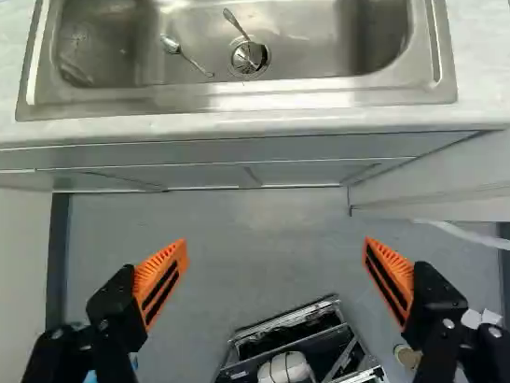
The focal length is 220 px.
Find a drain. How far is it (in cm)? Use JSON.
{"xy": [251, 56], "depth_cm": 55.1}
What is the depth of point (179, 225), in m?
1.213
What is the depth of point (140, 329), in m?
0.120
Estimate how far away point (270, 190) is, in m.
1.199
